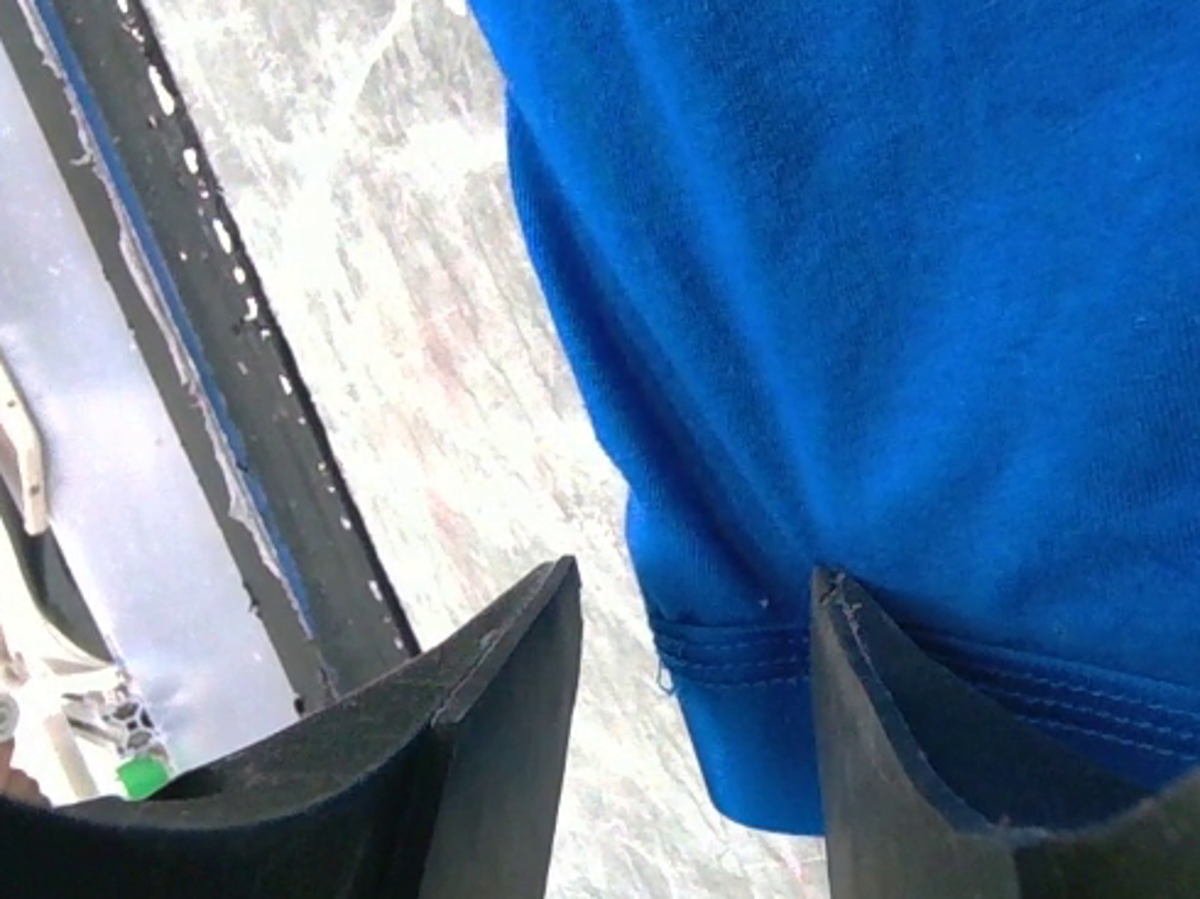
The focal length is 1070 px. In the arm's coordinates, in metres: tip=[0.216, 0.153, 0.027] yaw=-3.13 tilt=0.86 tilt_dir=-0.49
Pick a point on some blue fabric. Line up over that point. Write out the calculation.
Blue fabric: pixel (1140, 219)
Where the gripper would land: (688, 591)
Error right in the picture ≈ 0.050 m
Error up in the picture ≈ 0.061 m
Picture right, in the arm's axes = (cos(yaw), sin(yaw)) = (cos(-3.13), sin(-3.13)) = (-1.000, -0.012)
Picture up, in the arm's axes = (-sin(yaw), cos(yaw)) = (0.012, -1.000)
Move = error right × picture right + error up × picture up = 0.050 × (-1.000, -0.012) + 0.061 × (0.012, -1.000) = (-0.049, -0.062) m
Goal = tip + move = (0.216, 0.153) + (-0.049, -0.062) = (0.167, 0.091) m
Distance to move = √((-0.049)² + (-0.062)²) = 0.079 m
Lined up to begin with (within 0.02 m)? 0.079 ≥ 0.02, so no
